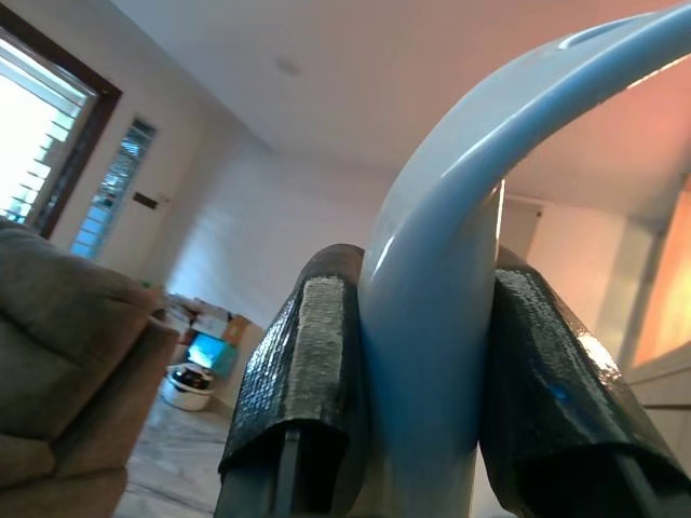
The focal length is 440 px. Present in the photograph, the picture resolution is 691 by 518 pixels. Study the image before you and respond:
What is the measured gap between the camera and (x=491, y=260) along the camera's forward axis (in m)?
0.06

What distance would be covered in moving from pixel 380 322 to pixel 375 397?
0.51 inches

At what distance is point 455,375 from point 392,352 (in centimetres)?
1.0

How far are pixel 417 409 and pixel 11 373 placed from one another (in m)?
1.00

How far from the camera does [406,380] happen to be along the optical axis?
6.5 centimetres

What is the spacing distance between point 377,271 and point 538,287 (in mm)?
26

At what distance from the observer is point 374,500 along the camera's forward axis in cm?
7.3

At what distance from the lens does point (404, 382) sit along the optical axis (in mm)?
66

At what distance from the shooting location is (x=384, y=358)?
0.213 ft

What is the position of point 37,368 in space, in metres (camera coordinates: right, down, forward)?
(-0.584, 0.222, 0.823)

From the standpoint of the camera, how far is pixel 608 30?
65mm

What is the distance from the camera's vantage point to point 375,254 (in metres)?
0.06

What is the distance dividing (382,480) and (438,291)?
0.04 meters

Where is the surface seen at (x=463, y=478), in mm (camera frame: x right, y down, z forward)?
(20, 38, 73)

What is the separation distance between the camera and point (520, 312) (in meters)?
0.06

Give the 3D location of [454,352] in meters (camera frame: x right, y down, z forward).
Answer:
(0.016, 0.015, 0.064)

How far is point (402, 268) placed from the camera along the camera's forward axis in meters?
0.06
